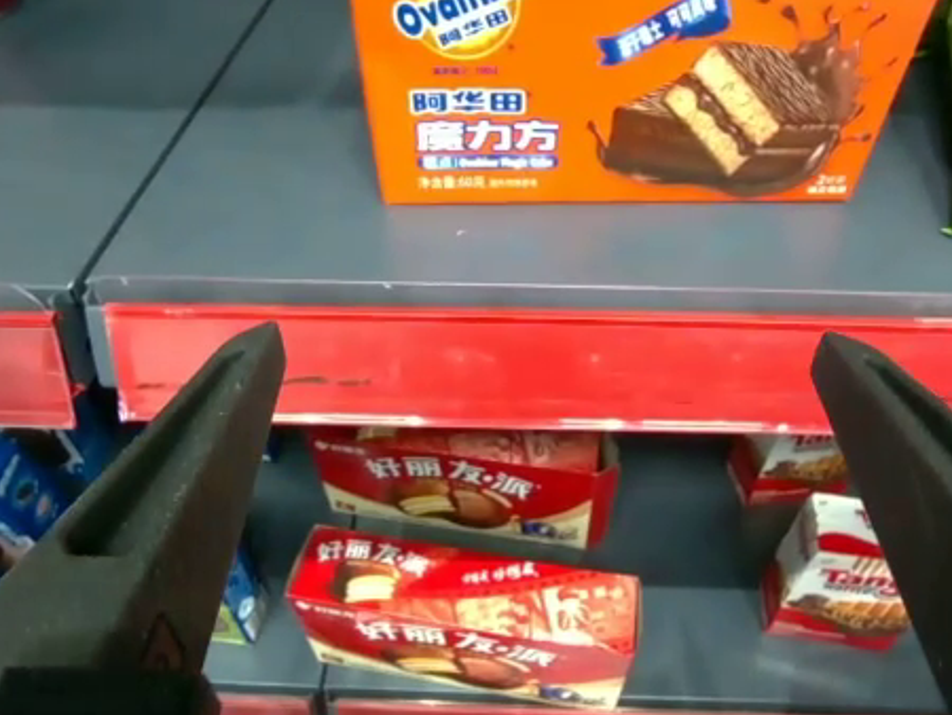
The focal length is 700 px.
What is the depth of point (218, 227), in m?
0.25
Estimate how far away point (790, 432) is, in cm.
23.8
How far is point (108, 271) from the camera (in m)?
0.24
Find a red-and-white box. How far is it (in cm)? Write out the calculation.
Location: (415, 610)
Edge pixels: (289, 591), (636, 647)
Size in the image = √((636 − 289)² + (647 − 591)²) = 351 px
Actual size ≈ 24.3 cm
Distance from the camera = focal length × actual size ÷ size in the image = 700 × 24.3 ÷ 351 = 48.5 cm
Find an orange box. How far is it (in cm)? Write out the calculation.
Location: (642, 94)
Edge pixels: (367, 96), (893, 96)
Size in the image = 893 − 367 = 526 px
Actual size ≈ 17.8 cm
Distance from the camera = focal length × actual size ÷ size in the image = 700 × 17.8 ÷ 526 = 23.7 cm
